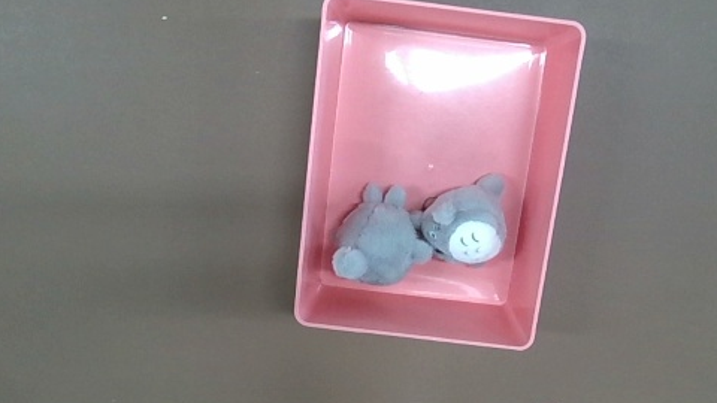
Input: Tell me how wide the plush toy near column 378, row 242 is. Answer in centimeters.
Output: About 9.0 cm, judging by the image.
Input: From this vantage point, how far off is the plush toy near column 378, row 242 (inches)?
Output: The plush toy near column 378, row 242 sits about 23.4 in away.
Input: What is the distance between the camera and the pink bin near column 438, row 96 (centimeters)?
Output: Depth: 63.2 cm.
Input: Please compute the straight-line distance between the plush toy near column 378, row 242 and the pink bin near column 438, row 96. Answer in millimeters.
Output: Roughly 174 mm.
